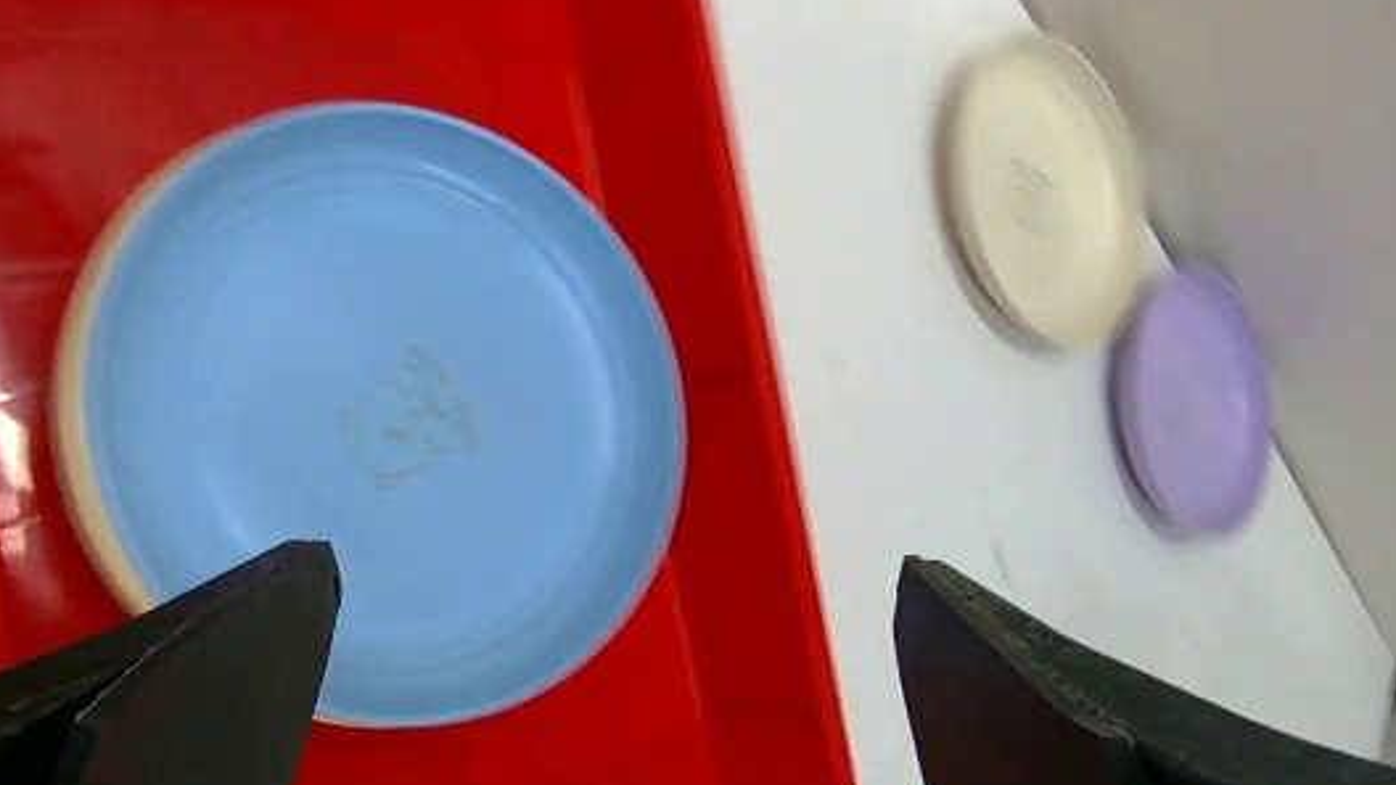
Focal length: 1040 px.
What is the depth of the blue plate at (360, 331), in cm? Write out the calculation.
Actual size ~ 20.1 cm
Opposite edges: (102, 246), (654, 569)
Size in pixels = sqrt((654 - 102)**2 + (569 - 246)**2) = 640 px
Depth = focal length * actual size / size in pixels = 1040 * 20.1 / 640 = 32.7 cm
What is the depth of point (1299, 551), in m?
0.872
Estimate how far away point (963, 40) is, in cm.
63.2
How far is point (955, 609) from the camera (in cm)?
11.8
